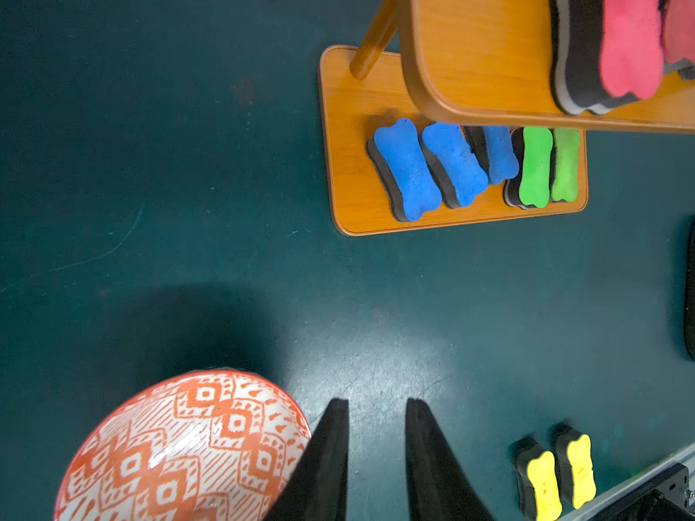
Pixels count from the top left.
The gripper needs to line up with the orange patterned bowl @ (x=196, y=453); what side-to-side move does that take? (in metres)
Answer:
0.117 left
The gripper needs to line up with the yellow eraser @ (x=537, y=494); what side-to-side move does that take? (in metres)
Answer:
0.159 right
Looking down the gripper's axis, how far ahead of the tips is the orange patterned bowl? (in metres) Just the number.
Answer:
0.051
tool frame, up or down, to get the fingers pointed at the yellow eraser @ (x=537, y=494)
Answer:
down
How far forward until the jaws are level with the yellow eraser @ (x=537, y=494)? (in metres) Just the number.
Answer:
0.095
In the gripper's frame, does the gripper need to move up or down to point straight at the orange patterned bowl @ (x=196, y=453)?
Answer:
down
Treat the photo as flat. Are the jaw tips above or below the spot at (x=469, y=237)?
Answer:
below
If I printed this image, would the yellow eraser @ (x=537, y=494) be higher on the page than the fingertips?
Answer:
no
